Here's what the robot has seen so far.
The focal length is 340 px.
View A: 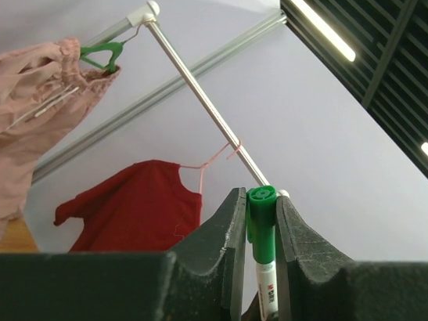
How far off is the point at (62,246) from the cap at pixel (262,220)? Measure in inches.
~35.0 inches.
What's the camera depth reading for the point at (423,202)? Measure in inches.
~32.1 inches.
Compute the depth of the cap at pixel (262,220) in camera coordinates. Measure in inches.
~5.5 inches.
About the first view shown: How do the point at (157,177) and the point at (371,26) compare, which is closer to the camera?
The point at (157,177).
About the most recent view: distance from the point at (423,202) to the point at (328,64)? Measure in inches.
~105.9 inches.
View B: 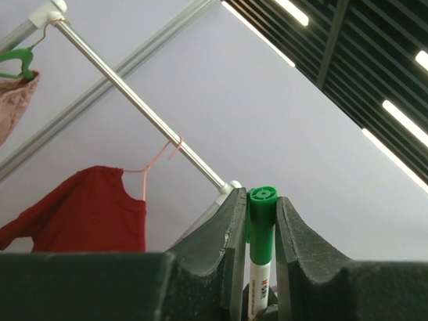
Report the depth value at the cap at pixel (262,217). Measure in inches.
~5.4 inches.
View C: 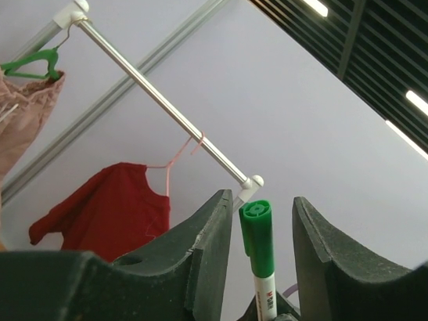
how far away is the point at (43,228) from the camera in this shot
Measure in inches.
~33.1 inches.
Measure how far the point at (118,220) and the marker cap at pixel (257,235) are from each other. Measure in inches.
~24.5 inches.
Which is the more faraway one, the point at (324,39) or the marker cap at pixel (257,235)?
The point at (324,39).
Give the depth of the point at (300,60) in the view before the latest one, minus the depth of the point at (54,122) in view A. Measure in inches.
101.9 inches.
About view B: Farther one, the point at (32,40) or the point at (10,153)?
The point at (10,153).
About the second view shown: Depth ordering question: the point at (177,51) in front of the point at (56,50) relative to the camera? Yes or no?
No.
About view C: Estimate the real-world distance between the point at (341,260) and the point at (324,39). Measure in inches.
~130.9 inches.
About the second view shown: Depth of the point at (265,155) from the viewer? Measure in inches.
~35.2 inches.
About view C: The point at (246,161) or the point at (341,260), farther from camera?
The point at (246,161).
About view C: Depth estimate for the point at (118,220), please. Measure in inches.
~28.0 inches.
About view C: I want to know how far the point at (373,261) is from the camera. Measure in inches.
~2.9 inches.
